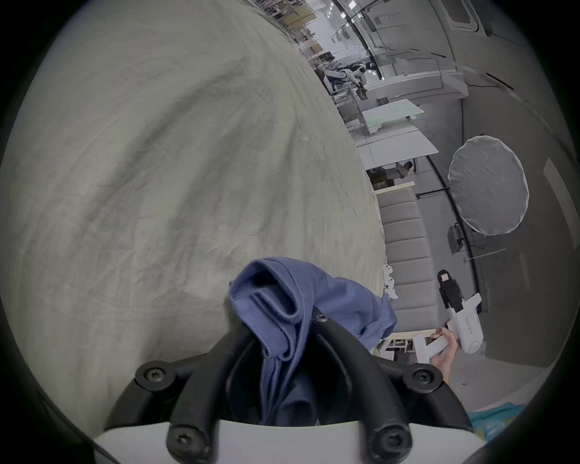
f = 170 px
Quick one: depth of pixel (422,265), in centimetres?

93.1 centimetres.

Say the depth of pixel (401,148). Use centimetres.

251.0 centimetres.

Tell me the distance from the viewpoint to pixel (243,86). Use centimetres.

14.5 centimetres.

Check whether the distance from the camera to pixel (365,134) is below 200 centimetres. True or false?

False.

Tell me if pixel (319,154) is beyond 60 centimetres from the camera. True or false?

False.

